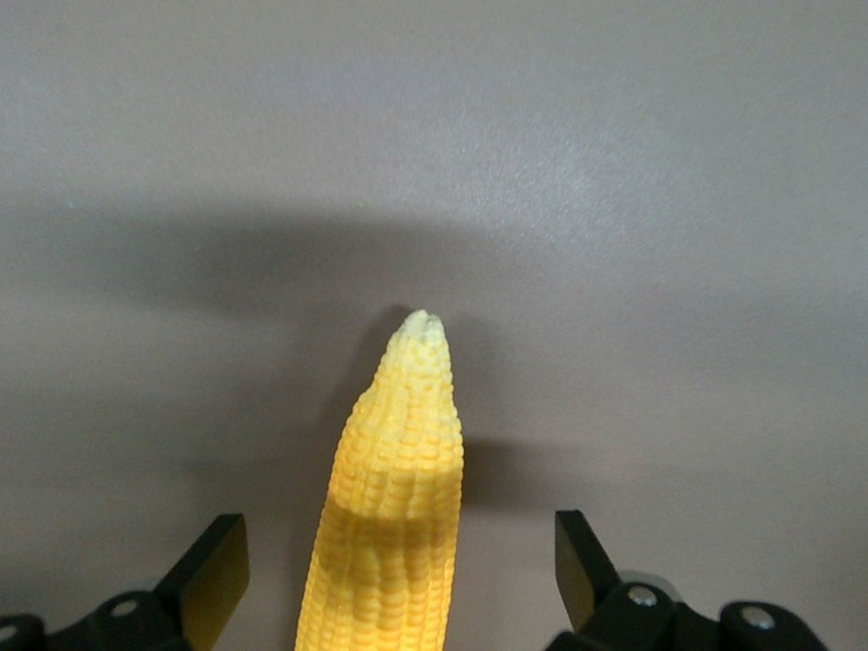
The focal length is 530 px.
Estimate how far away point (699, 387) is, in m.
0.183
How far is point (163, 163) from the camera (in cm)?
16.3
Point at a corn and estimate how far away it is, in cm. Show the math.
Pixel: (377, 589)
Edges: (332, 476), (460, 496)
Apparent size = sqrt((460 - 332)^2 + (496 - 476)^2) = 130 px
Physical size: about 3.9 cm
Depth = focal length * physical size / apparent size = 530 * 3.9 / 130 = 15.9 cm
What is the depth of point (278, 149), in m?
0.163
